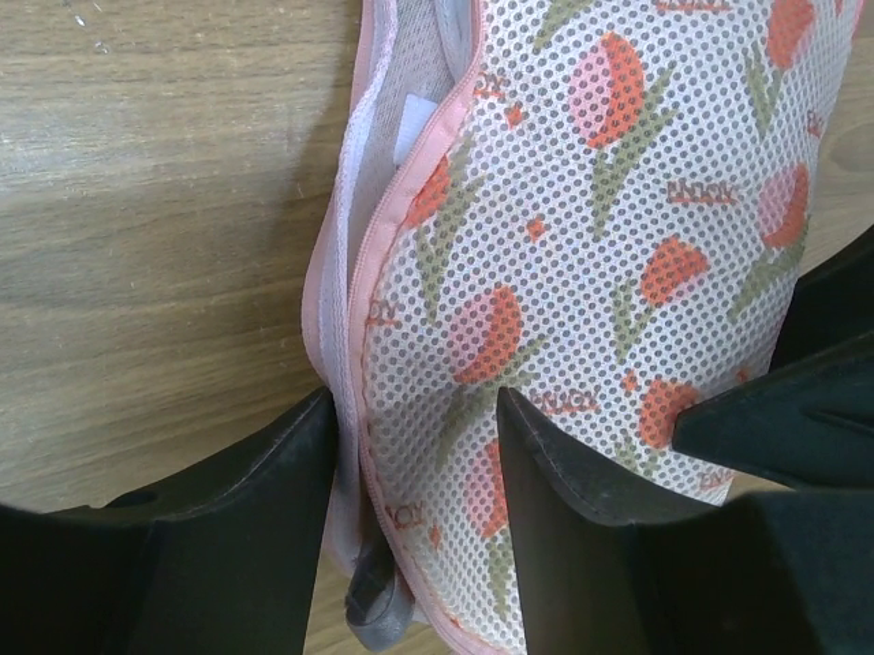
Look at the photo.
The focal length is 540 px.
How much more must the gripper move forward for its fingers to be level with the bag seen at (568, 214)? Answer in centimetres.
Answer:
4.2
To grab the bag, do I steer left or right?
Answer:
right
